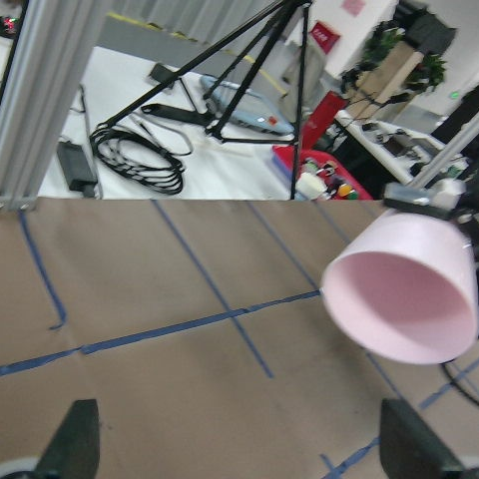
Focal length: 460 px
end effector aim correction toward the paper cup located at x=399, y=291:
Right by 4.1in, up by 0.5in.
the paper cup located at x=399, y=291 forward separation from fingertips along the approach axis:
5.0in.
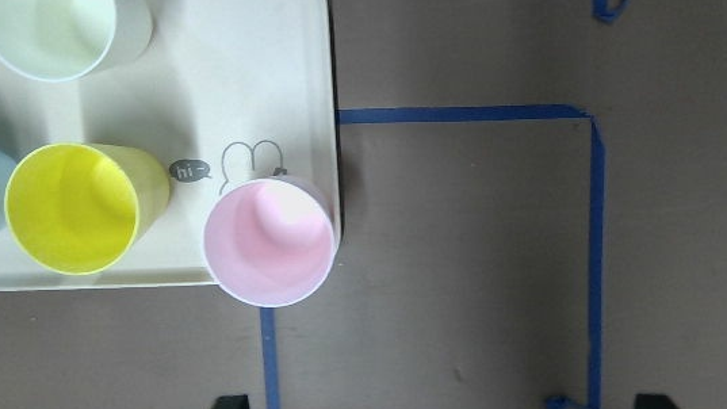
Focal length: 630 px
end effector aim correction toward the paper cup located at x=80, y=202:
Left by 8.8in, up by 0.6in.
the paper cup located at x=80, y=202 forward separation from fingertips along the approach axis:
10.1in.
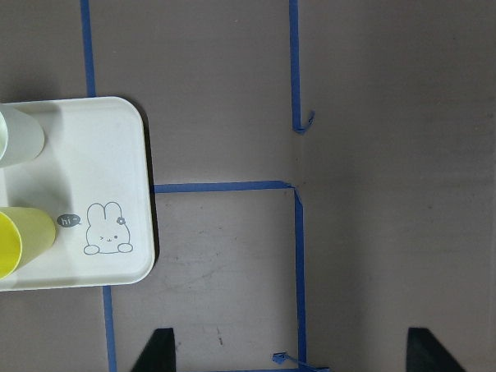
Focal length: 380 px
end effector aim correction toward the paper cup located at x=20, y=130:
Left by 10.7in, up by 4.0in.
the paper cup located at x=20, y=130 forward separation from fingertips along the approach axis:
9.9in.
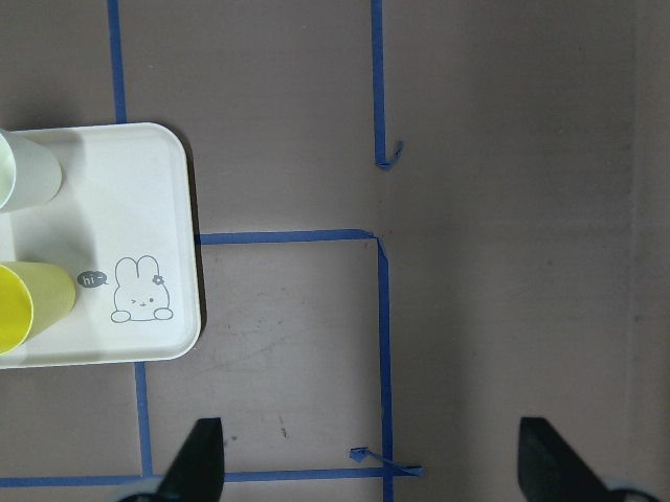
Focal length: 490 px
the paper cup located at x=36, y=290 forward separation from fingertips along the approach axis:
9.4in.
